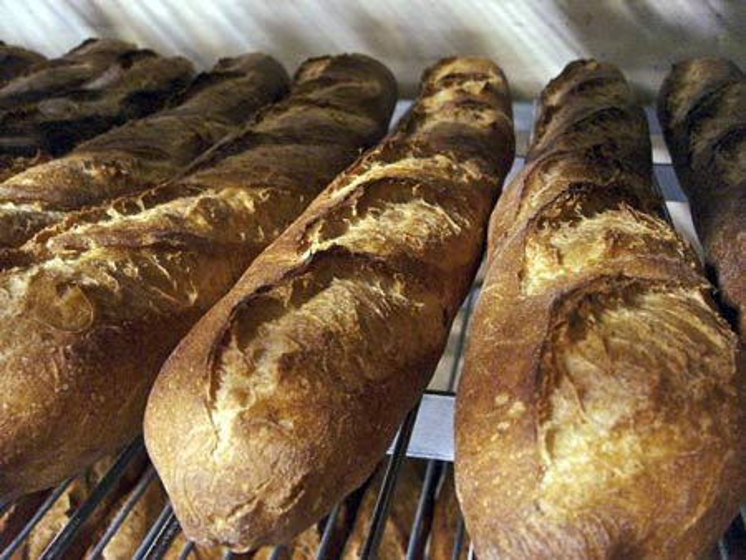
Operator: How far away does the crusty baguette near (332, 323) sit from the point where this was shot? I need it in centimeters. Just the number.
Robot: 57
